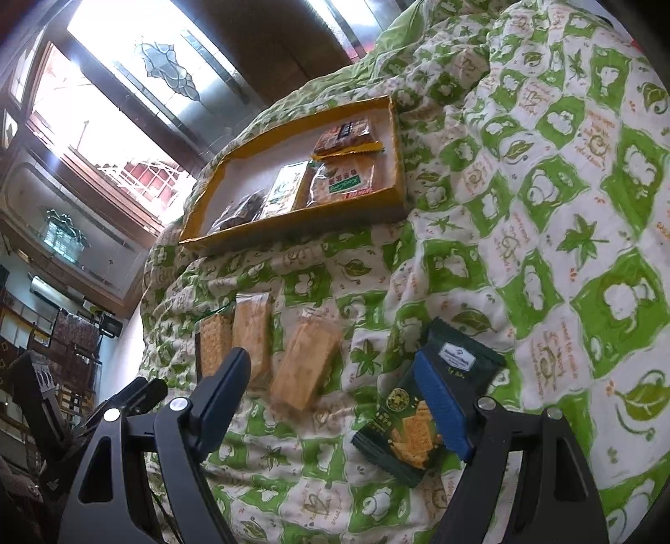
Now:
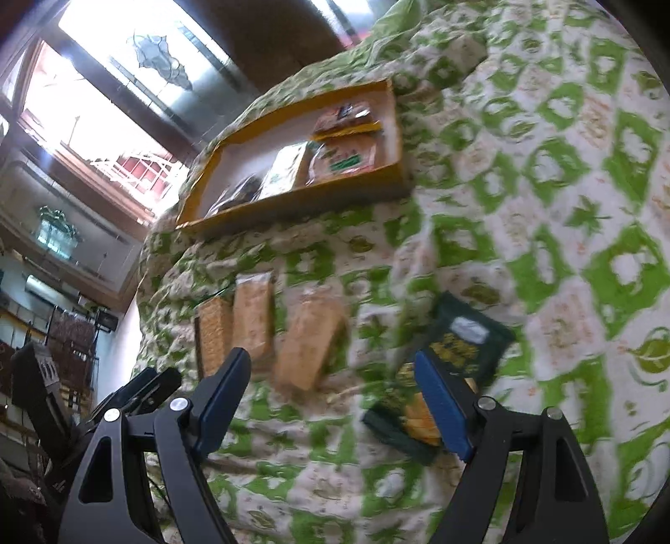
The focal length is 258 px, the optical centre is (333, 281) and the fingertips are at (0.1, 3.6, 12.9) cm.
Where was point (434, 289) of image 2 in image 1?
[422, 316]
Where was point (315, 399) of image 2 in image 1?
[309, 418]
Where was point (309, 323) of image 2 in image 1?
[305, 345]
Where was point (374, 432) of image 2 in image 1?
[363, 452]
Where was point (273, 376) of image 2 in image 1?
[269, 395]
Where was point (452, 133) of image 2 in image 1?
[452, 152]
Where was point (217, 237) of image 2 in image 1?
[219, 254]
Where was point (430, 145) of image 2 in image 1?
[430, 165]
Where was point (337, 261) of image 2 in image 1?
[334, 284]
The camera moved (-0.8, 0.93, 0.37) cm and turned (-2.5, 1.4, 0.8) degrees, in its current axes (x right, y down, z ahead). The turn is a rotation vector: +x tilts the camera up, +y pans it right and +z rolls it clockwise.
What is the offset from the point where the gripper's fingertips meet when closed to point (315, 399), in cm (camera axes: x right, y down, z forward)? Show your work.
In image 1: (309, 418)
Lens distortion: too large to triangulate
Depth ≈ 17.3 cm
Right of the camera ≈ -1.3 cm
Down from the camera ≈ 8.5 cm
Offset = (right, down, depth) - fingertips = (-1.3, 8.5, 17.3) - (0.1, 3.6, 12.9) = (-1.4, 4.9, 4.4) cm
Would the fingertips close on that exact spot? no
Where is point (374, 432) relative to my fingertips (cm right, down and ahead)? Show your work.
In image 1: (363, 452)
Lens distortion: significant, but it mostly cancels in the depth
Corrected for the turn = (363, 452) rotated by (2.5, -1.4, -0.8) degrees = (358, 435)
Shift in x = 358 - 374 = -16 px
Pixels from centre = 358 - 333 = 25 px
Depth = (focal length * move right - pixels from centre * move ahead) / shift = (258 * (-0.8) - 25 * 0.37) / (-16) = (-206.4 - 9.25) / (-16) = -215.65 / (-16) = 13.5 cm
Right of the camera ≈ 2.5 cm
Down from the camera ≈ 9.1 cm
Offset = (right, down, depth) - fingertips = (2.5, 9.1, 13.5) - (0.1, 3.6, 12.9) = (2.4, 5.5, 0.6) cm
Would the fingertips close on that exact spot? no
